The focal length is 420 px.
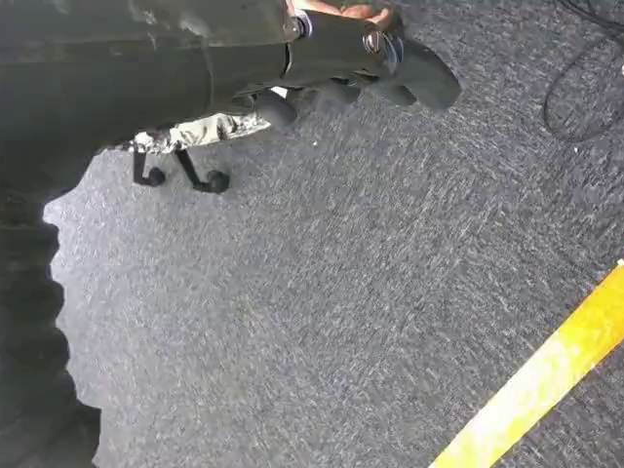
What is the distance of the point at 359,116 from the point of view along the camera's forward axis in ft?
2.798

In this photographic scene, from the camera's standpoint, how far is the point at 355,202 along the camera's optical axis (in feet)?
2.725

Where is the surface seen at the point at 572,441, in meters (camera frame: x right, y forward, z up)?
(0.340, 0.507, -0.272)

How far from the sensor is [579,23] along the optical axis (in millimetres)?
552

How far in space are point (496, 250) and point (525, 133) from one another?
0.180 m

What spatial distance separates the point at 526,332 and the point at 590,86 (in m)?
0.354

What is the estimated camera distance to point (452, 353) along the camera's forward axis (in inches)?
25.35

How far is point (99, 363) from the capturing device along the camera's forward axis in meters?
1.716

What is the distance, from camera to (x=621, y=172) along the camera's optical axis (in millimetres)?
493

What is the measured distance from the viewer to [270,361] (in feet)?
3.164

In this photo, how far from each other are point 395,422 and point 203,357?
0.634 metres

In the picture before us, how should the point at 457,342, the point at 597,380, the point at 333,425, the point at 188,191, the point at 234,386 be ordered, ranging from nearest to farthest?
the point at 597,380 < the point at 457,342 < the point at 333,425 < the point at 234,386 < the point at 188,191

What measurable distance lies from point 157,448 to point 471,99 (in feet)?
4.226

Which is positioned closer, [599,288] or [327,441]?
[599,288]

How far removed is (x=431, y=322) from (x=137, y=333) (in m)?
1.158

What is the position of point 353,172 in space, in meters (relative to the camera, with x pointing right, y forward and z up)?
(0.085, 0.844, 0.125)

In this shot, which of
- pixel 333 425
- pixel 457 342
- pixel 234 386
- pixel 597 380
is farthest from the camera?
pixel 234 386

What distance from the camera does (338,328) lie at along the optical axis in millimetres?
826

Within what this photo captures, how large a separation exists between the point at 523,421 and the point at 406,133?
511mm

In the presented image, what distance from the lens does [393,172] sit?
769 mm

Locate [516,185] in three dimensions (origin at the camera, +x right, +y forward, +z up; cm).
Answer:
(30.5, 59.5, 7.2)

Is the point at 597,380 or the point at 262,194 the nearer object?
the point at 597,380

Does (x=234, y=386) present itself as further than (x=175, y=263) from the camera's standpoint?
No
